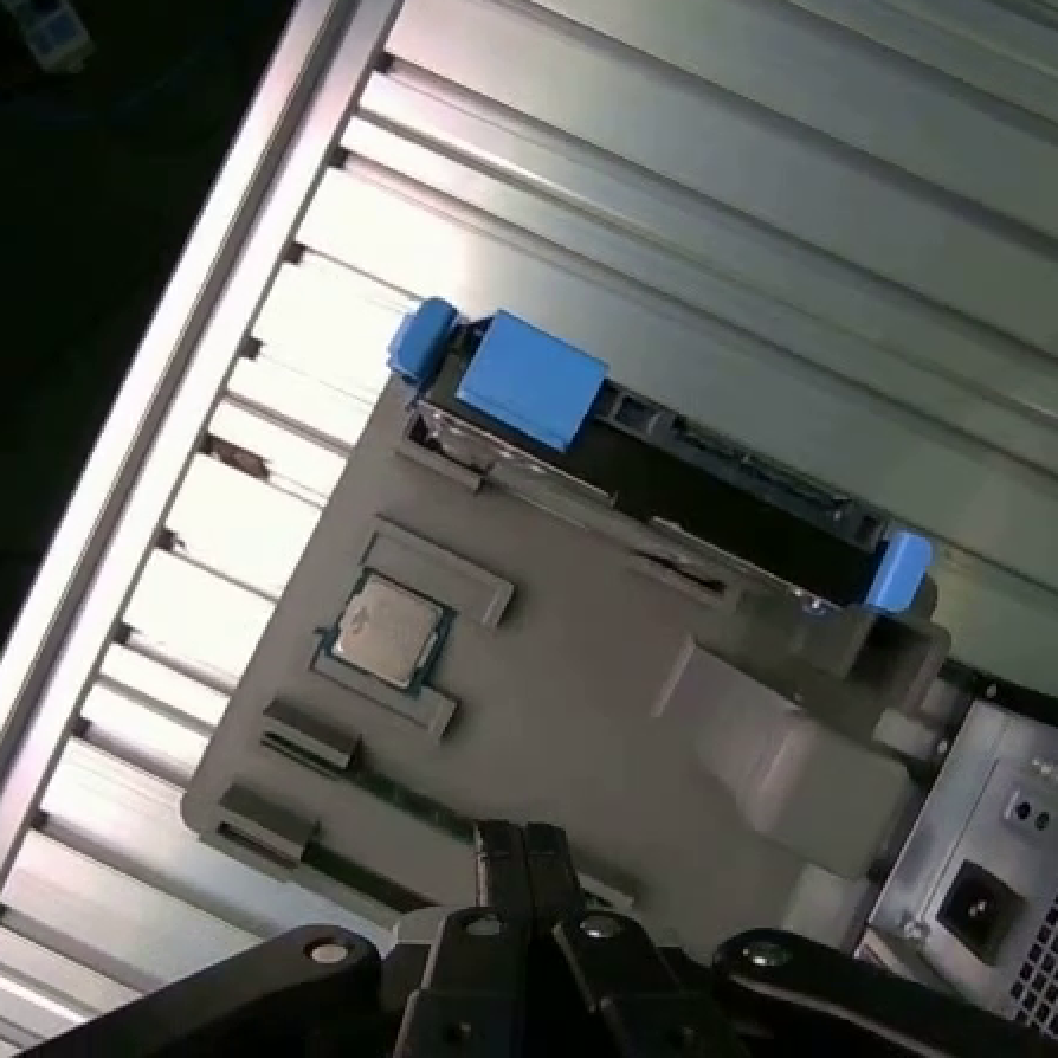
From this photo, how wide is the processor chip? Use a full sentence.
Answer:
The processor chip is approximately 3.7 centimeters in width.
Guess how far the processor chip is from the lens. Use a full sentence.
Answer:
Relative to the camera, the processor chip sits at a depth of 34.0 centimeters.
